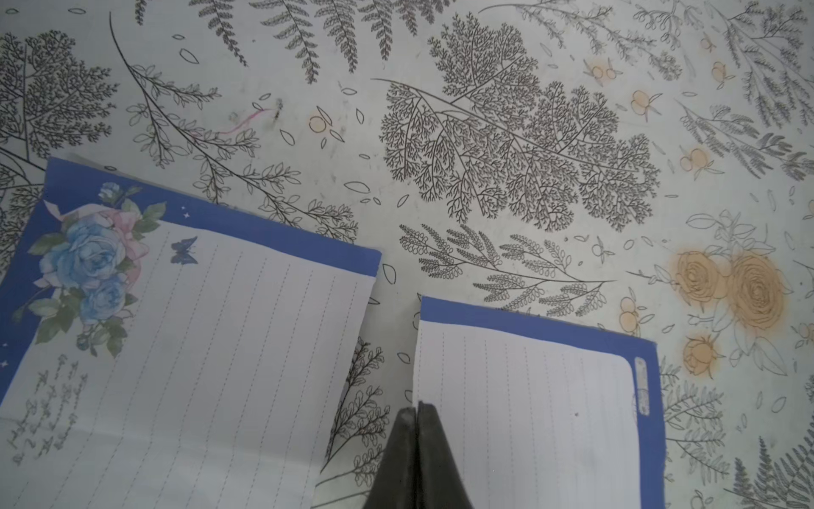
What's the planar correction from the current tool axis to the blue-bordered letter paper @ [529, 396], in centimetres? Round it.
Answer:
right by 5 cm, then down by 2 cm
